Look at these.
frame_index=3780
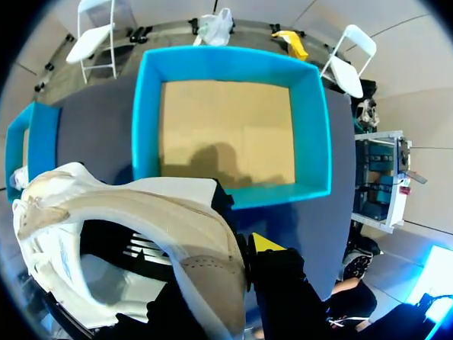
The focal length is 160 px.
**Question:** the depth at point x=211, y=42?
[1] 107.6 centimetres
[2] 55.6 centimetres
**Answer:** [1] 107.6 centimetres

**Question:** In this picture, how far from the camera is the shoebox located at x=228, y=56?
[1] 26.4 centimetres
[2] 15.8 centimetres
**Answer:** [1] 26.4 centimetres

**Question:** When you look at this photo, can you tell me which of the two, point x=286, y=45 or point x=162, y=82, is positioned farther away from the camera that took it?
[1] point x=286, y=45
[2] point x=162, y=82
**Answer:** [1] point x=286, y=45

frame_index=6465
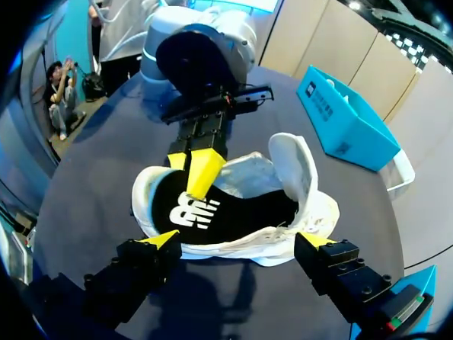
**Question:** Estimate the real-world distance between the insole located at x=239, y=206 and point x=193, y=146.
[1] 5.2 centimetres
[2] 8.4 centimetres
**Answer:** [2] 8.4 centimetres

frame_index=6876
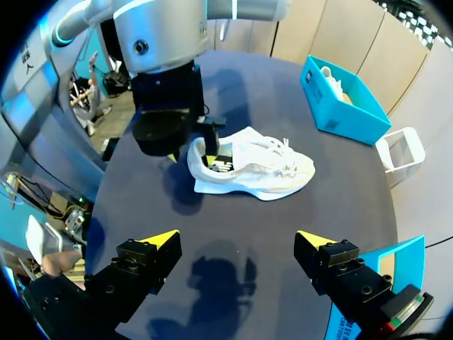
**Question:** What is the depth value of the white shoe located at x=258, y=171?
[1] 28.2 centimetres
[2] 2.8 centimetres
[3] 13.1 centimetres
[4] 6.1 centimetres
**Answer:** [1] 28.2 centimetres

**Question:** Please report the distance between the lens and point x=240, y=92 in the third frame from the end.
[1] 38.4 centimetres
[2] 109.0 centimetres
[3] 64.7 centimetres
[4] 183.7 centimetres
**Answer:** [1] 38.4 centimetres

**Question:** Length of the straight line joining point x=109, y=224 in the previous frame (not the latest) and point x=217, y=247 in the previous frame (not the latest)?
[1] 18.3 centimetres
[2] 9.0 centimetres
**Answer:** [1] 18.3 centimetres

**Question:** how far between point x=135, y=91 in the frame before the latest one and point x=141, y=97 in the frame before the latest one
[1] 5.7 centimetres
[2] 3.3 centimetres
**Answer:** [1] 5.7 centimetres

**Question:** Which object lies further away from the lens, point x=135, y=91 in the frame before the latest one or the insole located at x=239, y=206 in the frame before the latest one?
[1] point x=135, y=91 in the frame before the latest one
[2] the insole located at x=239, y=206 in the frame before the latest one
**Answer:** [1] point x=135, y=91 in the frame before the latest one

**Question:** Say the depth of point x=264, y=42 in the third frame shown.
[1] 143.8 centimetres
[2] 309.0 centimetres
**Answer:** [1] 143.8 centimetres

